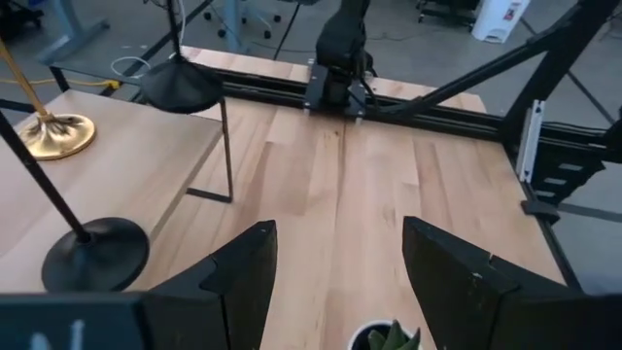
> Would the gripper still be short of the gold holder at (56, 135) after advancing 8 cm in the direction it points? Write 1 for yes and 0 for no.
1
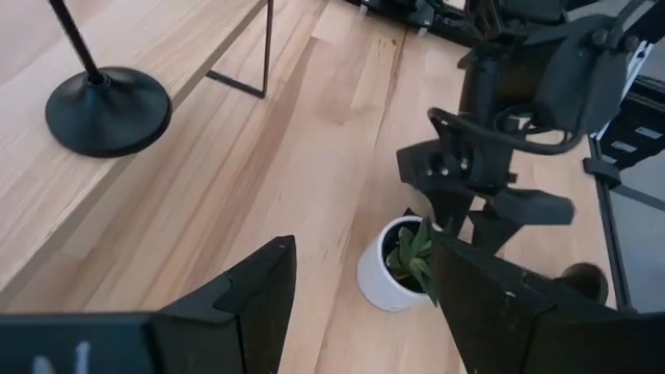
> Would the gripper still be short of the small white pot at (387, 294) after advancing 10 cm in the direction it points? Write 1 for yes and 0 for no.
1
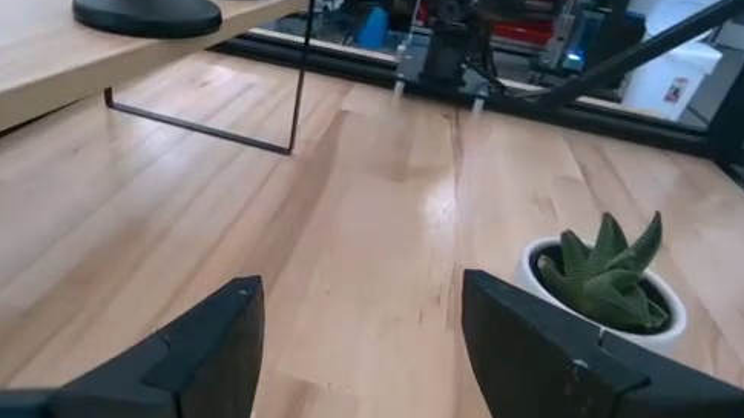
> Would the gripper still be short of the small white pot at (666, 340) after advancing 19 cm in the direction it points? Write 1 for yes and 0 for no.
0
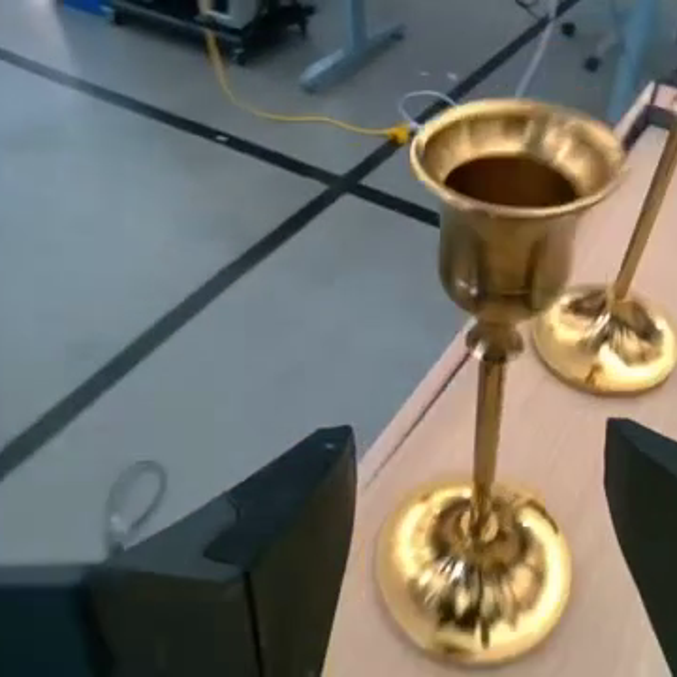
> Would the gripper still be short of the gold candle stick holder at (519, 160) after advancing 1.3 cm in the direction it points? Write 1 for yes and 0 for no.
1
